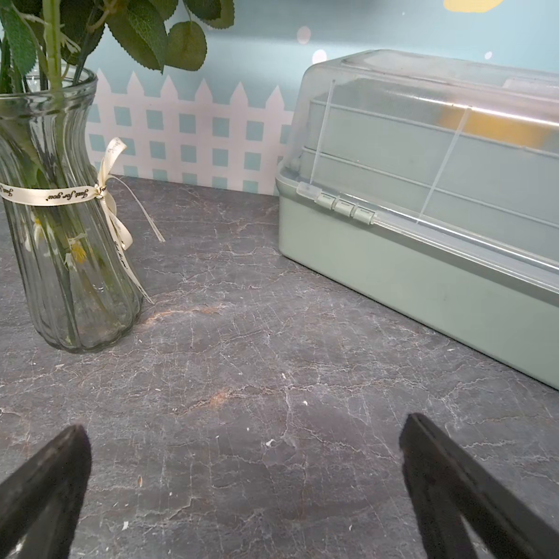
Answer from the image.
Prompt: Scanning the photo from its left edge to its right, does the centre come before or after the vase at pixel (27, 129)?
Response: after

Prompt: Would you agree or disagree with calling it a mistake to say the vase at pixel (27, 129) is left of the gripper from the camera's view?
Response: disagree

